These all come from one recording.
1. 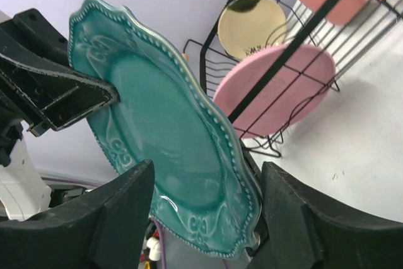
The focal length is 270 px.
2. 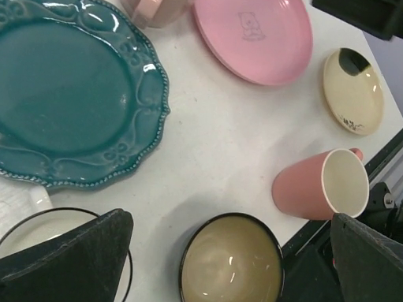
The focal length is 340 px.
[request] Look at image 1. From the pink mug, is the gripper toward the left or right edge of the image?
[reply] left
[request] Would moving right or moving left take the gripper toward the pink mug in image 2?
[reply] right
